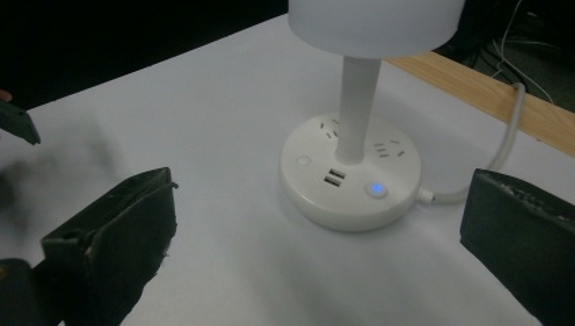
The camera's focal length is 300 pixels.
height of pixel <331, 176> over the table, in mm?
30 millimetres
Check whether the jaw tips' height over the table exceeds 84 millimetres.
yes
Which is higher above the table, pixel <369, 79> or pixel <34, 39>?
pixel <369, 79>
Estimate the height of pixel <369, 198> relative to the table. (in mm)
30 millimetres
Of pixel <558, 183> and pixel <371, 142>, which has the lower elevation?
pixel <558, 183>
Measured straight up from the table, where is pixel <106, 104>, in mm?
0 millimetres
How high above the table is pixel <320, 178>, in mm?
29 millimetres
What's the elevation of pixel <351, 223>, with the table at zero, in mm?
21 millimetres
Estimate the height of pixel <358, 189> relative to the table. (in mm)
30 millimetres
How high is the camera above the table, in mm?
216 millimetres
